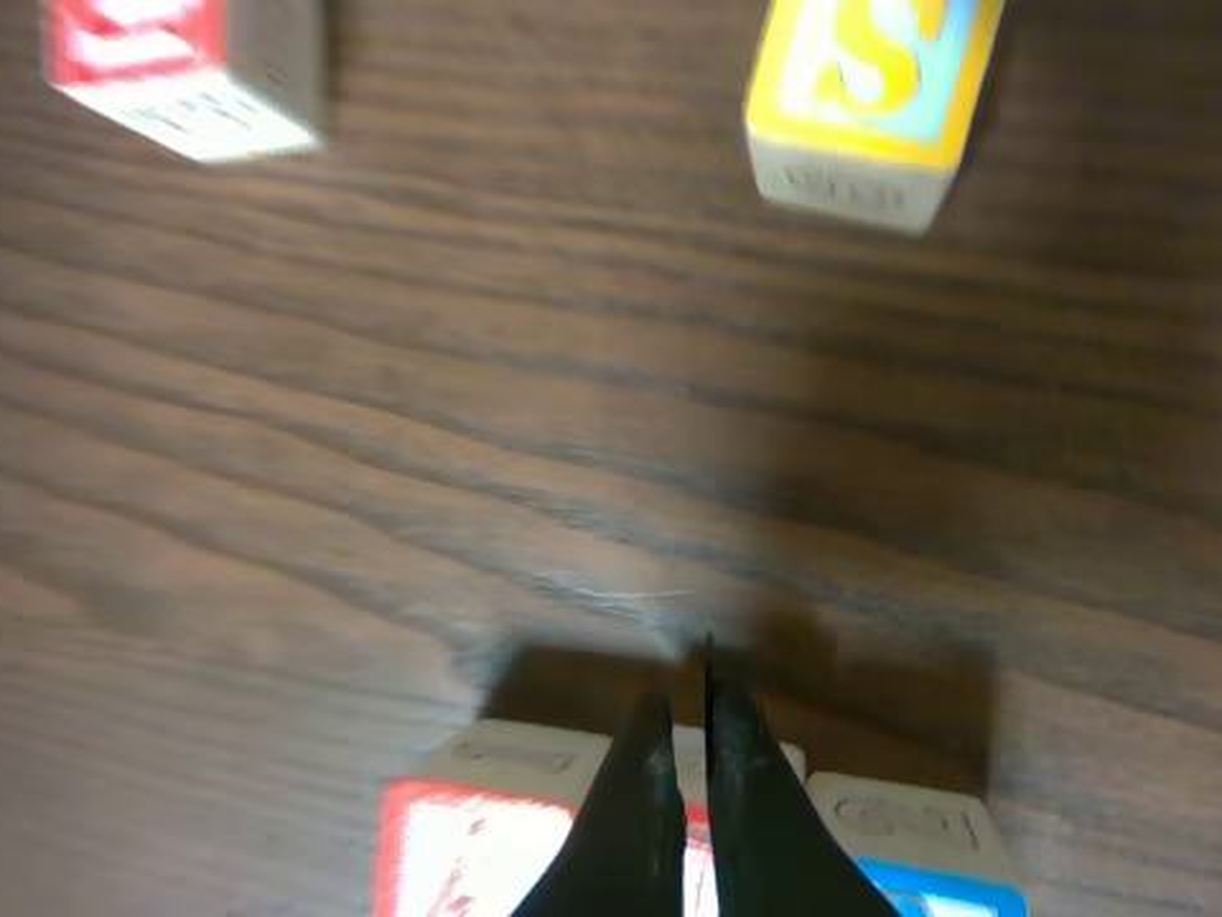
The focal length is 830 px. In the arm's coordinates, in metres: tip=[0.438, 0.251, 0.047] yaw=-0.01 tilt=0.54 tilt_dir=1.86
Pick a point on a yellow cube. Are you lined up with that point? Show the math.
Yellow cube: at (869, 67)
Where the gripper would land: (718, 680)
Error right in the picture ≈ 0.025 m
Error up in the picture ≈ 0.088 m
Picture right, in the arm's axes = (cos(yaw), sin(yaw)) = (cos(-0.01), sin(-0.01)) = (1.000, -0.010)
Picture up, in the arm's axes = (-sin(yaw), cos(yaw)) = (0.010, 1.000)
Move = error right × picture right + error up × picture up = 0.025 × (1.000, -0.010) + 0.088 × (0.010, 1.000) = (0.026, 0.088) m
Goal = tip + move = (0.438, 0.251) + (0.026, 0.088) = (0.464, 0.339) m
Distance to move = √(0.026² + 0.088²) = 0.092 m
Lined up (within 0.02 m)? 0.092 ≥ 0.02, so no
